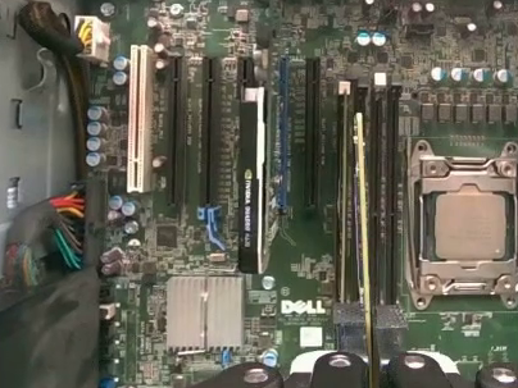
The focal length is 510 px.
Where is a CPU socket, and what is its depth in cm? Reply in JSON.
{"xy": [467, 220], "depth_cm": 30.6}
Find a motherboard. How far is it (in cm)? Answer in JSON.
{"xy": [230, 96], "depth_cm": 30.9}
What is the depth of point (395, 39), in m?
0.315
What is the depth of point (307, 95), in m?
0.302
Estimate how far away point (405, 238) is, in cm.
31.0
